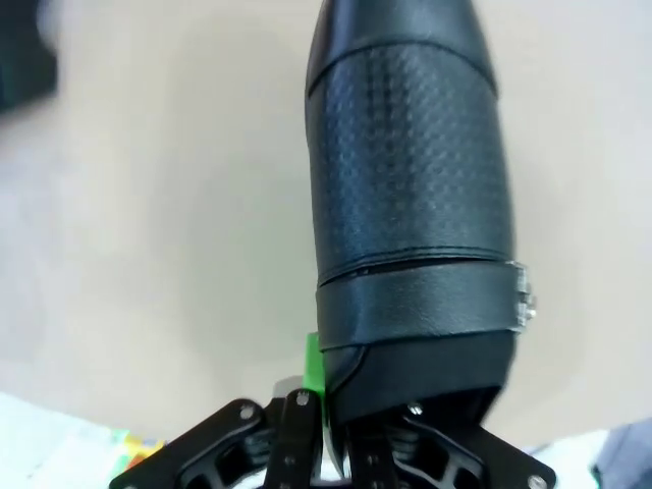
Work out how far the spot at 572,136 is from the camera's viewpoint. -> around 8.9 inches
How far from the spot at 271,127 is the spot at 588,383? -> around 14.5 inches
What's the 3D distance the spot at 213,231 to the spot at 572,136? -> around 11.3 inches
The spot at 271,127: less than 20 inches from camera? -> yes
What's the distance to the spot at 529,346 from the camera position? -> around 11.0 inches
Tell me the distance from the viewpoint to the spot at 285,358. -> around 12.2 inches
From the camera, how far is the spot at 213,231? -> around 11.1 inches
